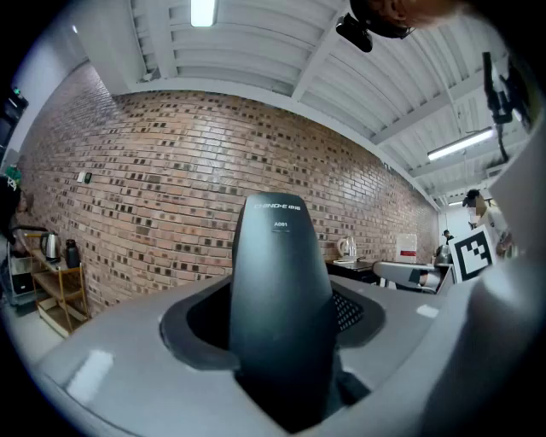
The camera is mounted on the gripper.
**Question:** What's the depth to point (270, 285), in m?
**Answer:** approximately 0.074 metres

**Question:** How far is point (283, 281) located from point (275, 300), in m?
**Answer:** approximately 0.013 metres

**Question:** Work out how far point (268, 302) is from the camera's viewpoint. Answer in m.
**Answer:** approximately 0.068 metres

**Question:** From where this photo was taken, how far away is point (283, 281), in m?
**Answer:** approximately 0.076 metres

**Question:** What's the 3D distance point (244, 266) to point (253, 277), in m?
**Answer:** approximately 0.010 metres

